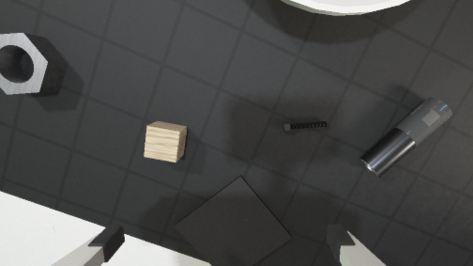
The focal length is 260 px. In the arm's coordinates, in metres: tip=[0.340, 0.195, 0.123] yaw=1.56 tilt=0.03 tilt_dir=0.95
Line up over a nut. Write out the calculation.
Nut: pixel (13, 70)
Where the gripper would land: (233, 177)
Gap right in the image ≈ -0.157 m
Gap up in the image ≈ 0.087 m
Image right, in the arm's axes = (cos(yaw), sin(yaw)) = (cos(1.56), sin(1.56)) = (0.011, 1.000)
Image up, in the arm's axes = (-sin(yaw), cos(yaw)) = (-1.000, 0.011)
Move = gap right × image right + gap up × image up = -0.157 × (0.011, 1.000) + 0.087 × (-1.000, 0.011) = (-0.089, -0.156) m
Target = tip + move = (0.340, 0.195) + (-0.089, -0.156) = (0.251, 0.039) m
Length of the move = √((-0.089)² + (-0.156)²) = 0.180 m
Lined up already (within 0.02 m)? 0.180 ≥ 0.02, so no
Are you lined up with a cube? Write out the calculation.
Cube: pixel (165, 141)
Where the gripper would land: (233, 177)
Gap right in the image ≈ -0.047 m
Gap up in the image ≈ 0.037 m
Image right, in the arm's axes = (cos(yaw), sin(yaw)) = (cos(1.56), sin(1.56)) = (0.011, 1.000)
Image up, in the arm's axes = (-sin(yaw), cos(yaw)) = (-1.000, 0.011)
Move = gap right × image right + gap up × image up = -0.047 × (0.011, 1.000) + 0.037 × (-1.000, 0.011) = (-0.038, -0.047) m
Target = tip + move = (0.340, 0.195) + (-0.038, -0.047) = (0.302, 0.148) m
Length of the move = √((-0.038)² + (-0.047)²) = 0.060 m
Lined up (within 0.02 m)? 0.060 ≥ 0.02, so no
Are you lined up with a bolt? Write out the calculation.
Bolt: pixel (303, 125)
Where the gripper would land: (233, 177)
Gap right in the image ≈ 0.057 m
Gap up in the image ≈ 0.046 m
Image right, in the arm's axes = (cos(yaw), sin(yaw)) = (cos(1.56), sin(1.56)) = (0.011, 1.000)
Image up, in the arm's axes = (-sin(yaw), cos(yaw)) = (-1.000, 0.011)
Move = gap right × image right + gap up × image up = 0.057 × (0.011, 1.000) + 0.046 × (-1.000, 0.011) = (-0.045, 0.058) m
Target = tip + move = (0.340, 0.195) + (-0.045, 0.058) = (0.295, 0.253) m
Length of the move = √((-0.045)² + 0.058²) = 0.073 m
Lined up (within 0.02 m)? 0.073 ≥ 0.02, so no
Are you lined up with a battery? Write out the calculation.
Battery: pixel (406, 135)
Where the gripper would land: (233, 177)
Gap right in the image ≈ 0.133 m
Gap up in the image ≈ 0.039 m
Image right, in the arm's axes = (cos(yaw), sin(yaw)) = (cos(1.56), sin(1.56)) = (0.011, 1.000)
Image up, in the arm's axes = (-sin(yaw), cos(yaw)) = (-1.000, 0.011)
Move = gap right × image right + gap up × image up = 0.133 × (0.011, 1.000) + 0.039 × (-1.000, 0.011) = (-0.038, 0.133) m
Target = tip + move = (0.340, 0.195) + (-0.038, 0.133) = (0.302, 0.328) m
Length of the move = √((-0.038)² + 0.133²) = 0.138 m
Lined up (within 0.02 m)? 0.138 ≥ 0.02, so no
